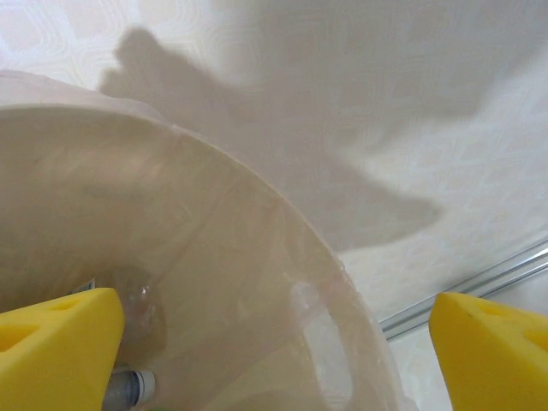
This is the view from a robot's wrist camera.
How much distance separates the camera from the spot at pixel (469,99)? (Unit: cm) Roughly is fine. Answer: 30 cm.
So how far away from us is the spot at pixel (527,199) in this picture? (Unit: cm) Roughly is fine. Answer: 42 cm.
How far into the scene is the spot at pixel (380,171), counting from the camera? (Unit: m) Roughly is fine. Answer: 0.35 m.
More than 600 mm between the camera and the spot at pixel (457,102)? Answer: No.
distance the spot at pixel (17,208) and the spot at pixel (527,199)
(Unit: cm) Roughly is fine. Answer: 53 cm.
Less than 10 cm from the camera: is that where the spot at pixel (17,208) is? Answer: No.
